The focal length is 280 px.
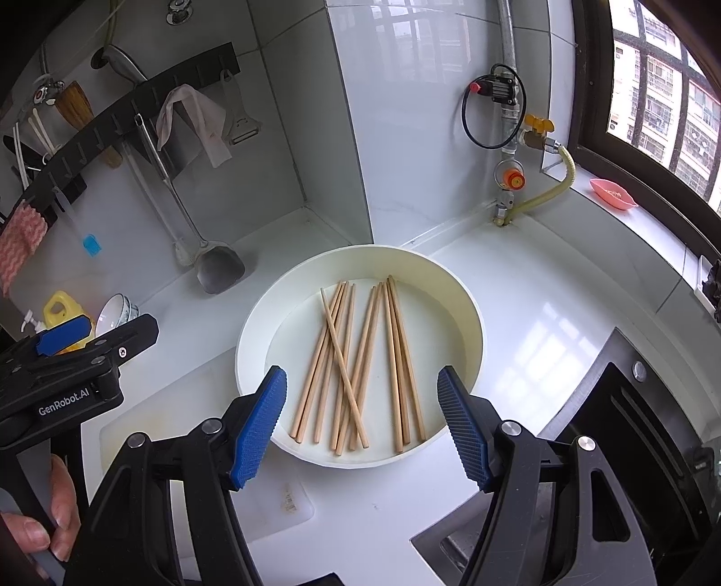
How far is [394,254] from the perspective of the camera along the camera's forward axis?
0.38 metres

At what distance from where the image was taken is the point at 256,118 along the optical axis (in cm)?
39.5

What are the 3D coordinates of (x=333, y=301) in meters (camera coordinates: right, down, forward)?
(-0.041, -0.008, 0.394)

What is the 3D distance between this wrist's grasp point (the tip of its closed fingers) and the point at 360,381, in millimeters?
198

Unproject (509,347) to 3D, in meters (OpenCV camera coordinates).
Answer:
(0.200, 0.055, 0.336)

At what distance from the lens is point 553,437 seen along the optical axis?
9.88 inches

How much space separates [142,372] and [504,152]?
0.77 meters

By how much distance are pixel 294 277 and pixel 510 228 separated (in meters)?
0.42

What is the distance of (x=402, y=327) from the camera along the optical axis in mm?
348

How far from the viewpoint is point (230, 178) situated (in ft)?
1.46

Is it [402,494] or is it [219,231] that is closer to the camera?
[402,494]

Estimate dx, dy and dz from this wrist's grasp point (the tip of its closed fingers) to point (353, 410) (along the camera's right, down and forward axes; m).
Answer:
(-0.011, 0.075, 0.156)

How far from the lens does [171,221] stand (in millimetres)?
421

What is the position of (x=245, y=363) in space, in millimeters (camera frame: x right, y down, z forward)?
(-143, 69, 313)

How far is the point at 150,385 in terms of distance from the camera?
0.38m

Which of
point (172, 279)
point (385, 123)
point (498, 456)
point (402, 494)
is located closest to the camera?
point (498, 456)

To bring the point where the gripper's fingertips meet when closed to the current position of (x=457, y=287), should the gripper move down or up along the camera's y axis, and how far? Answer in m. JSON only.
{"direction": "up", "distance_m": 0.060}

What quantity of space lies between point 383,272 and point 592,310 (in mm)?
357

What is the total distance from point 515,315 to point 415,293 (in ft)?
0.51

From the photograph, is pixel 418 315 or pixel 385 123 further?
pixel 418 315

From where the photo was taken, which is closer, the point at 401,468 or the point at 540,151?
the point at 401,468

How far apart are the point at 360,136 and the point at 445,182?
17.9 cm

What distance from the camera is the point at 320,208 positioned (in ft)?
1.71

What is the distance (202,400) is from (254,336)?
0.452 ft

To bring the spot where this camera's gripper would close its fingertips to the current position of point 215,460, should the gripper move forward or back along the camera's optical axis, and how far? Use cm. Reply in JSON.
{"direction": "back", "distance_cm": 6.7}

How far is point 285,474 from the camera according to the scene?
27.3cm

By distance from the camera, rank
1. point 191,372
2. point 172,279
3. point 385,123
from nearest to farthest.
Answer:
point 385,123 → point 191,372 → point 172,279
